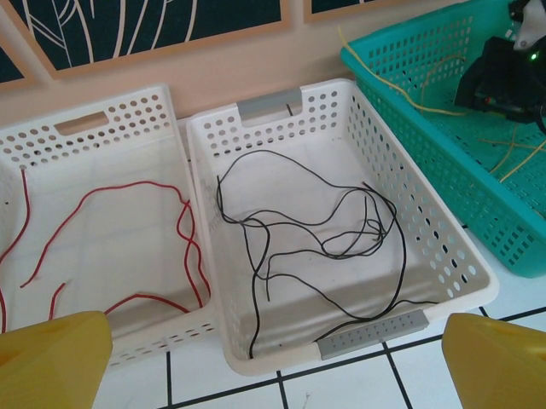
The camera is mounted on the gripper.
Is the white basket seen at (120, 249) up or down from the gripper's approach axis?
Down
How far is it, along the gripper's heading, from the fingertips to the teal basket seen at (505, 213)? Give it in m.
Approximately 0.180 metres
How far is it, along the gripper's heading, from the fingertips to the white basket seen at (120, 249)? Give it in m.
Approximately 0.261 metres
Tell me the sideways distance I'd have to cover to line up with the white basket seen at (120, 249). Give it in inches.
Left 7.1 inches
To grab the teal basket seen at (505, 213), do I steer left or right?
Right
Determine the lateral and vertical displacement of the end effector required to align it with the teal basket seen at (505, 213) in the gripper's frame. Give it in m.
Right 0.193 metres, down 0.057 metres
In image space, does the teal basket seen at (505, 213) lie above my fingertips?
Yes
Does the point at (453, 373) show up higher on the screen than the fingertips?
No
